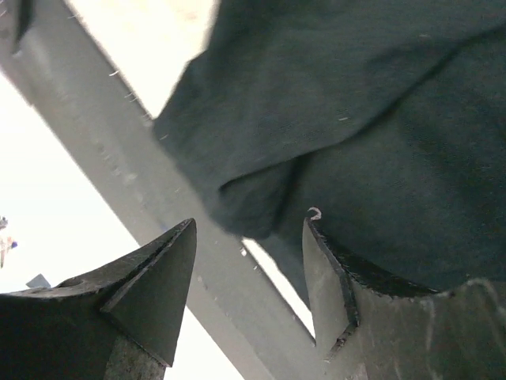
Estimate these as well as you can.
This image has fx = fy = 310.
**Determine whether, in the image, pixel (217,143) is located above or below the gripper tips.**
Pixel (217,143) appears above the gripper tips in the image.

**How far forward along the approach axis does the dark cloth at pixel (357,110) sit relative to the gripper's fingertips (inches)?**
The remaining forward travel before the fingers are even with the dark cloth at pixel (357,110) is 0.4 inches.

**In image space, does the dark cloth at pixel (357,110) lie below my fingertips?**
No.

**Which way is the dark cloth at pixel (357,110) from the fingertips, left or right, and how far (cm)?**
Centering the tool tip on the dark cloth at pixel (357,110) calls for a sideways translation of 4.0 centimeters to the right.

